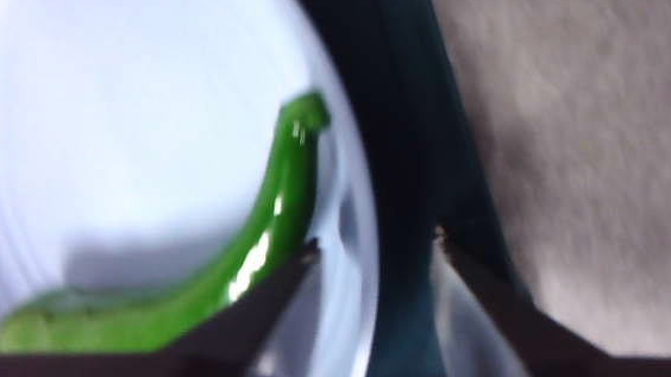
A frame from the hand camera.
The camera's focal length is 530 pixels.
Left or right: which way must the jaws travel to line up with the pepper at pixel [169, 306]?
Left
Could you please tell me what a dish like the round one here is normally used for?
Holding or serving food
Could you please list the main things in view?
A green vegetable, a white dish, a dark surface, gripper fingers
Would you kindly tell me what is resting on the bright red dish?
The dish is white, not red; a green vegetable is on it
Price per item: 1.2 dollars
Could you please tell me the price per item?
1.2 dollars
